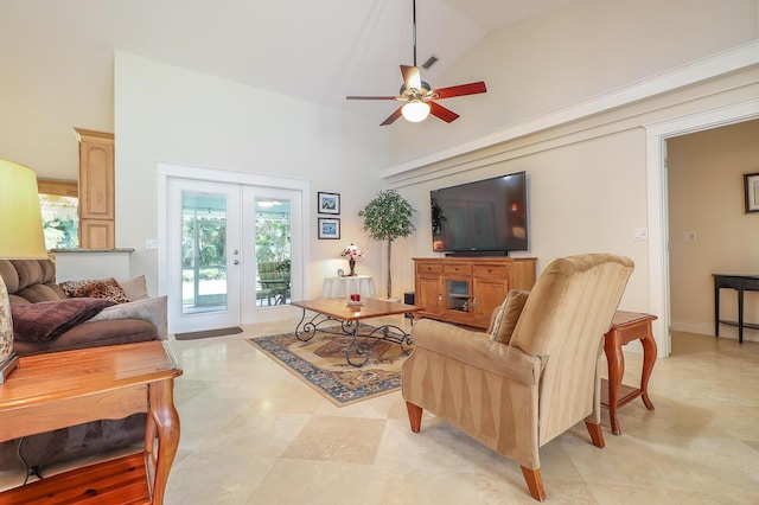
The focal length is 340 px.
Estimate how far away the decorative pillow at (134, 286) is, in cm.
332.8
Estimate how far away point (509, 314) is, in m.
1.543
